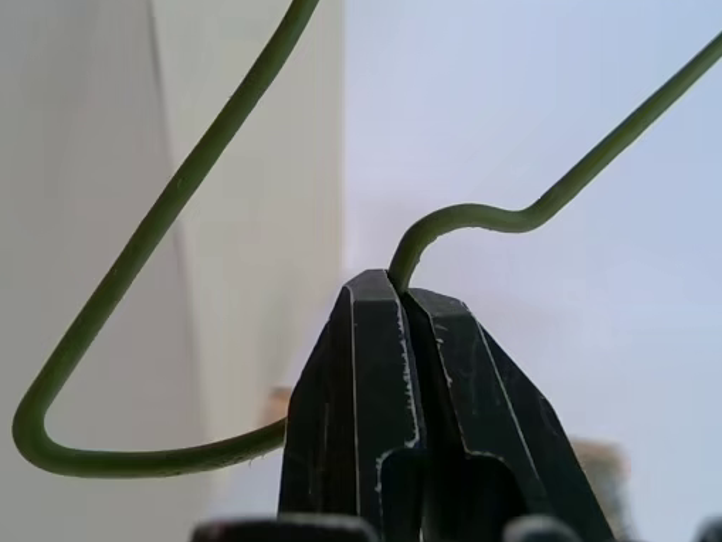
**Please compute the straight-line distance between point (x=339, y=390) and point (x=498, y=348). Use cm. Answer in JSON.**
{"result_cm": 2.1}

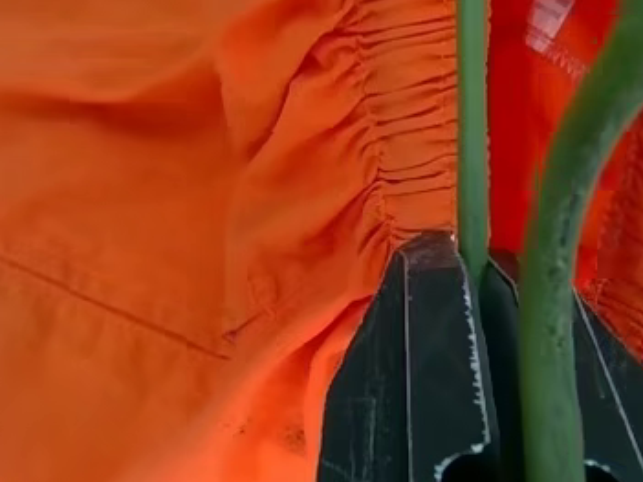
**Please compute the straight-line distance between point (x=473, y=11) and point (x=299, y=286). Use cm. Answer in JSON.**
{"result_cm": 5.7}

